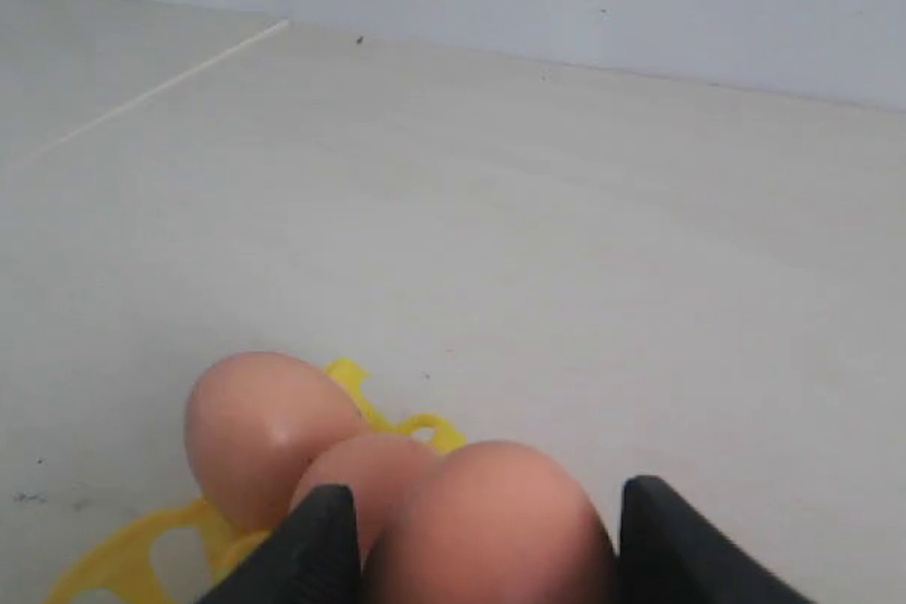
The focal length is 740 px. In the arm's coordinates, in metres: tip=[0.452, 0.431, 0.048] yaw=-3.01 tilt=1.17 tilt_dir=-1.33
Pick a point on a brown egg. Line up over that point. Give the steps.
Brown egg: pixel (487, 586)
Where the gripper would land: (486, 537)
Offset right in the picture ≈ 0.003 m
Offset up in the picture ≈ -0.017 m
Picture right, in the arm's axes = (cos(yaw), sin(yaw)) = (cos(-3.01), sin(-3.01)) = (-0.991, -0.131)
Picture up, in the arm's axes = (-sin(yaw), cos(yaw)) = (0.131, -0.991)
Move = offset right × picture right + offset up × picture up = 0.003 × (-0.991, -0.131) + (-0.017) × (0.131, -0.991) = (-0.005, 0.016) m
Goal = tip + move = (0.452, 0.431) + (-0.005, 0.016) = (0.447, 0.447) m
Length of the move = √((-0.005)² + 0.016²) = 0.017 m
Lined up before the move (within 0.02 m)? 0.017 < 0.02, so yes
